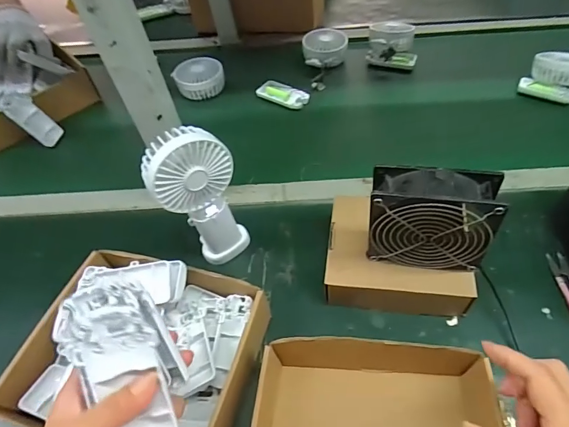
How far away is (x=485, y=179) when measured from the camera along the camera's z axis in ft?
1.150

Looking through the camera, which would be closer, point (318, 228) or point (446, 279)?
point (446, 279)

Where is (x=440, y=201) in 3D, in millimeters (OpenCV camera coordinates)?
(141, -11, 340)

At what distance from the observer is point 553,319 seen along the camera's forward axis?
42.0 cm

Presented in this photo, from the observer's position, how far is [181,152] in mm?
383

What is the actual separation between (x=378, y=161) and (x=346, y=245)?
426 millimetres

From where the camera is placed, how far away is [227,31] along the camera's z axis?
2.682 ft

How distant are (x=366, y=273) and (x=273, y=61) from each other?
57.7 centimetres

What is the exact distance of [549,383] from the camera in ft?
0.838

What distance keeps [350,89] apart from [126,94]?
49.1cm

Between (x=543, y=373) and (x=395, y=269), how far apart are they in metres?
0.181

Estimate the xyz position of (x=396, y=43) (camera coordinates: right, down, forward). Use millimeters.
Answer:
(218, -330, 736)

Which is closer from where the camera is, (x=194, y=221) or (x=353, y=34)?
(x=194, y=221)

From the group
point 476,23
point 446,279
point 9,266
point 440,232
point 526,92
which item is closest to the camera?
point 440,232

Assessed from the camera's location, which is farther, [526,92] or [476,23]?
[476,23]

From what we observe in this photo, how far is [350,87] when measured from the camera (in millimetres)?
790

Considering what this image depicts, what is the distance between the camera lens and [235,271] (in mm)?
507

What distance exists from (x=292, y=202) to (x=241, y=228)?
87 mm

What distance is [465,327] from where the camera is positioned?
0.426 m

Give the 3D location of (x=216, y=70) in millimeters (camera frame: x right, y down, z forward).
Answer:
(-125, -264, 725)

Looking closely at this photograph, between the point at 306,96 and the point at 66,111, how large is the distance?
0.420 m

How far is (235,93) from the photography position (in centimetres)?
80.4

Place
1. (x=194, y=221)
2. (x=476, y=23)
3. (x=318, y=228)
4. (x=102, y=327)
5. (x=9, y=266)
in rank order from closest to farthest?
(x=102, y=327) → (x=194, y=221) → (x=318, y=228) → (x=9, y=266) → (x=476, y=23)
